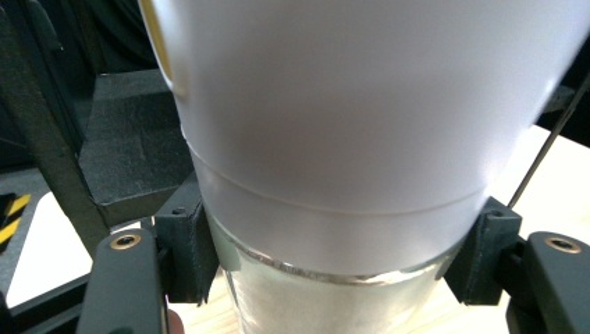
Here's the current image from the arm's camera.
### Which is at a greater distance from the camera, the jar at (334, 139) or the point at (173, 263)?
the point at (173, 263)

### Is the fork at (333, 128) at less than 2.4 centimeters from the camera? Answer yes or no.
not found

